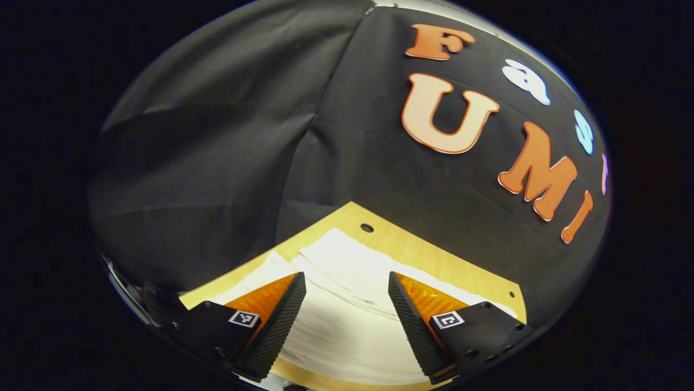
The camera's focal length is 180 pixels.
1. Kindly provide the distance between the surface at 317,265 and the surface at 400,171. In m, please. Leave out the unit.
0.416
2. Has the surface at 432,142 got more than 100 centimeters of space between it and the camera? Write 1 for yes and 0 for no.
0
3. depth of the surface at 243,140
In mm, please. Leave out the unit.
484
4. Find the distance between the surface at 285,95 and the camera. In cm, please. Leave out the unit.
50.2
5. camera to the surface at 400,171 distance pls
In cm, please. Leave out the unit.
55.6
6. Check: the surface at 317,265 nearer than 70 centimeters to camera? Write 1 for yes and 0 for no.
1
